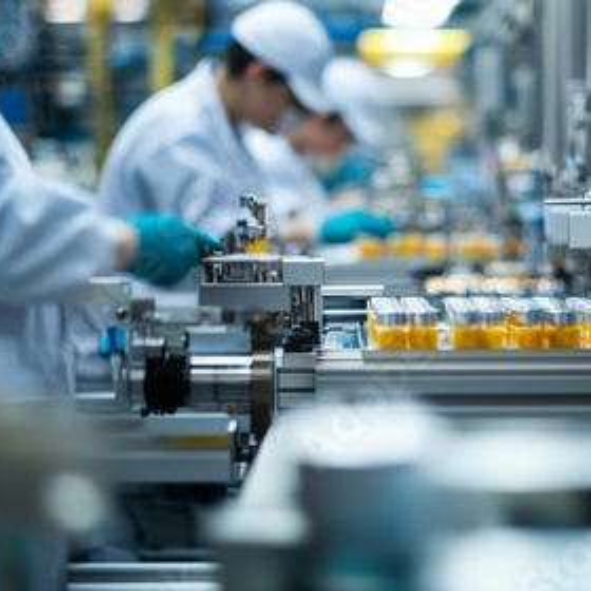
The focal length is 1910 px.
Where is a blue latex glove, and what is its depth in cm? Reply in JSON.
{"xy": [167, 248], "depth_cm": 316.4}
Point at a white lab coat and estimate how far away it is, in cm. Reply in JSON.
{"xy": [180, 167], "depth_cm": 431.3}
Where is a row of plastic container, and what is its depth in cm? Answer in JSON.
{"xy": [509, 323], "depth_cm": 316.2}
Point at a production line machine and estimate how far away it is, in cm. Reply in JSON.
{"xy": [288, 368], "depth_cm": 299.5}
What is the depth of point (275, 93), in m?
4.578
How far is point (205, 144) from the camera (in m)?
4.420
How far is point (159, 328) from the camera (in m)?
2.974
